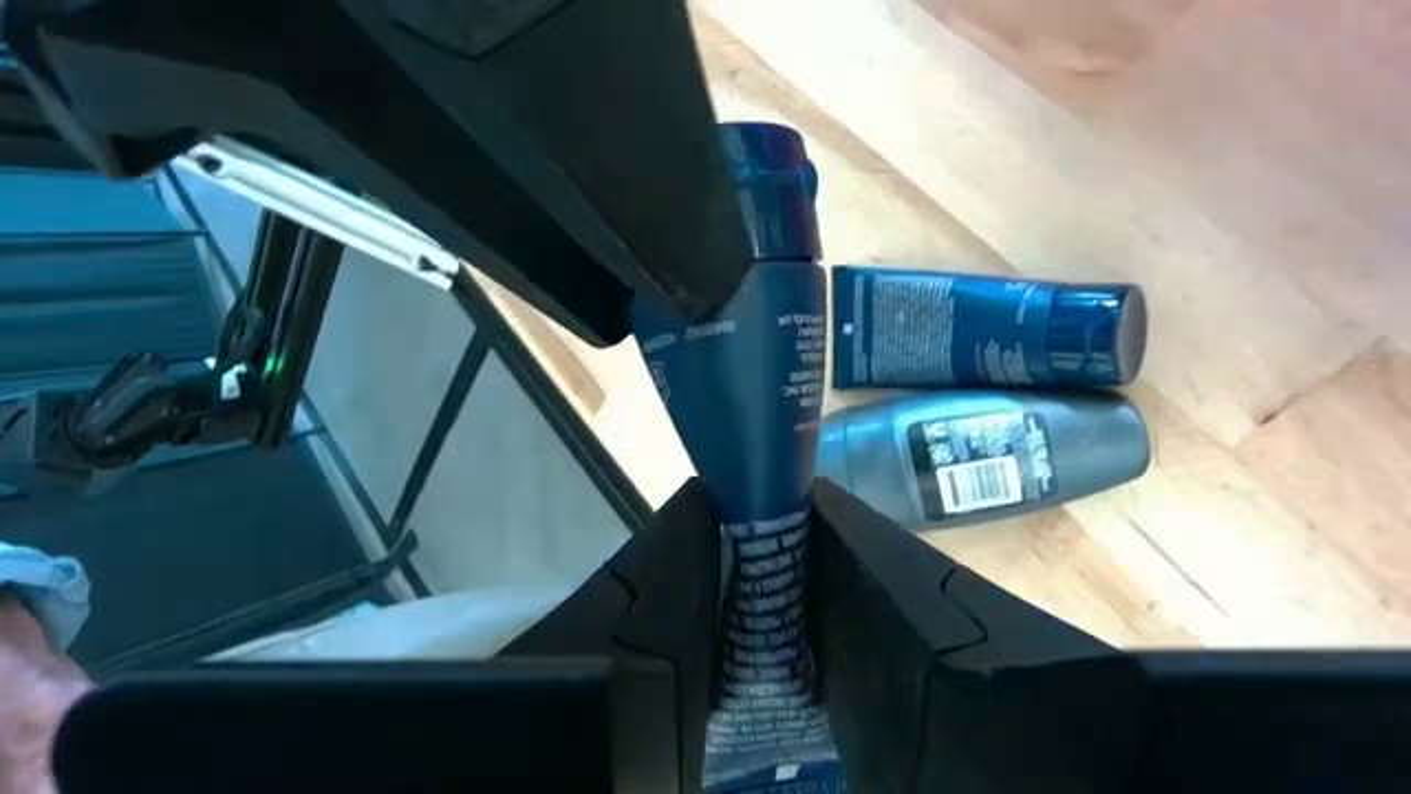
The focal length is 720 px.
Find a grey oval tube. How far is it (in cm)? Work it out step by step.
Position in the image: (1070, 433)
Endpoints: (975, 392), (990, 519)
Apparent size = √((990 − 975)² + (519 − 392)²) = 128 px
Real size ≈ 3.9 cm
Depth = focal length × real size ÷ apparent size = 720 × 3.9 ÷ 128 = 21.9 cm
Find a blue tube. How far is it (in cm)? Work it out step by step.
Position in the image: (933, 329)
Endpoints: (988, 279), (988, 384)
Apparent size = 384 − 279 = 105 px
Real size ≈ 3.3 cm
Depth = focal length × real size ÷ apparent size = 720 × 3.3 ÷ 105 = 22.6 cm
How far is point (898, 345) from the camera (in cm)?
24.5
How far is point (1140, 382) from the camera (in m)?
0.21
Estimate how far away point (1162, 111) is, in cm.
20.2
